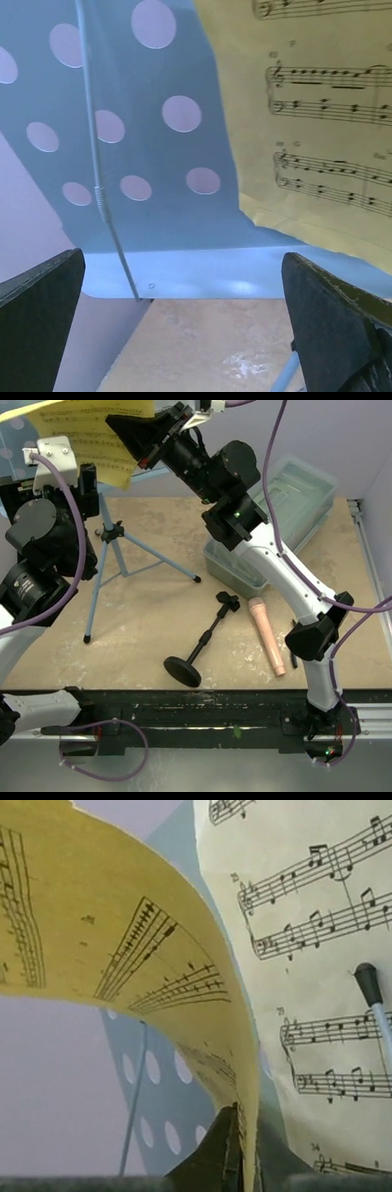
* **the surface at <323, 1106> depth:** 20.7 centimetres
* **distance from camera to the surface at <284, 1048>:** 22.2 centimetres
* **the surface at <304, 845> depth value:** 18.3 centimetres
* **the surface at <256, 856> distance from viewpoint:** 20.5 centimetres
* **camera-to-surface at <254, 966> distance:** 22.6 centimetres
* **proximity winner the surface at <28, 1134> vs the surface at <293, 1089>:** the surface at <293, 1089>
